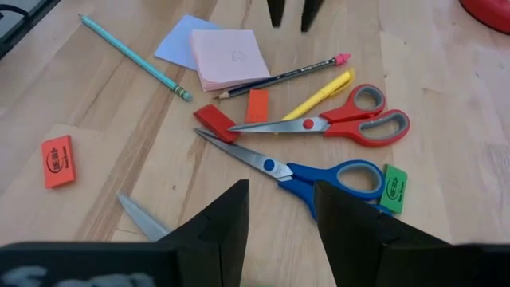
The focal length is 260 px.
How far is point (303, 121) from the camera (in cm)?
25.8
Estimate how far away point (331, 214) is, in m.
0.086
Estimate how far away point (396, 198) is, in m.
0.232
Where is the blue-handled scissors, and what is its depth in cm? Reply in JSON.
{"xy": [296, 176], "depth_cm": 23.2}
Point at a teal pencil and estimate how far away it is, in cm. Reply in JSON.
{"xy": [176, 88], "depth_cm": 26.7}
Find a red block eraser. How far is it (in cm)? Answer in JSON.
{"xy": [213, 119], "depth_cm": 24.9}
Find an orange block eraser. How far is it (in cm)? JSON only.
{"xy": [56, 147], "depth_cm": 21.9}
